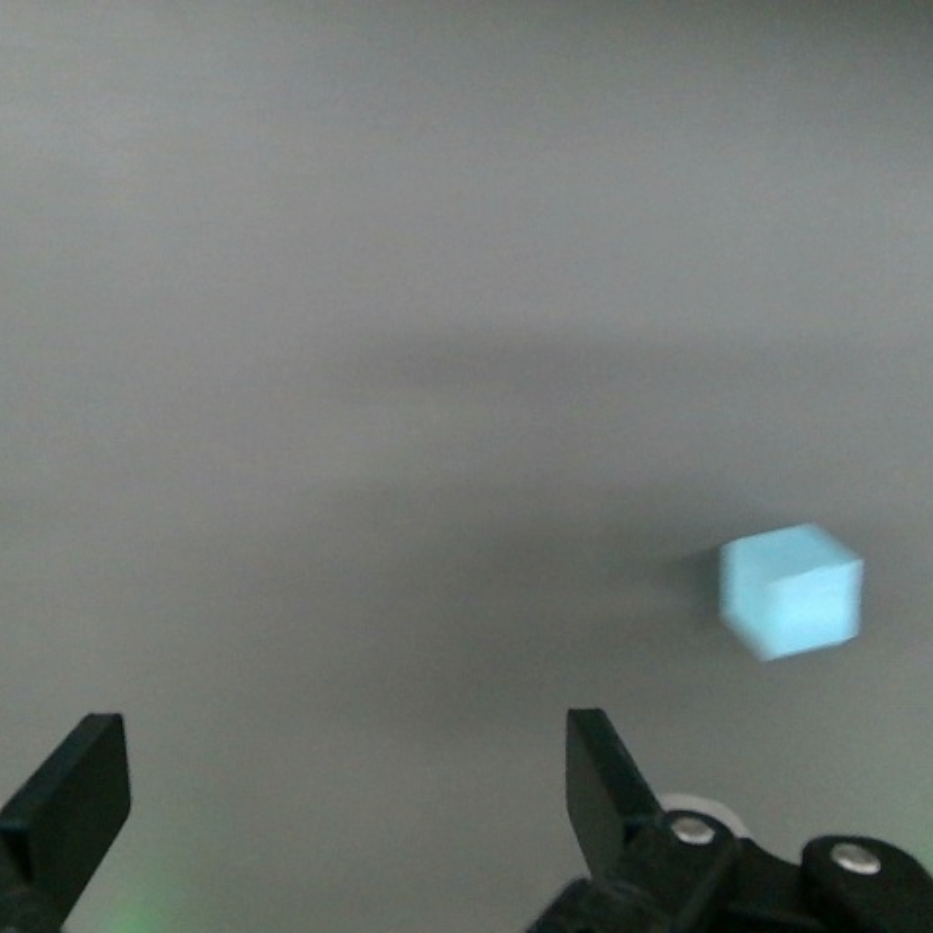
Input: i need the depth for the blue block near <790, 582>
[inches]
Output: About 20 in.
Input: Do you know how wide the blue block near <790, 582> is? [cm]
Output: About 9 cm.
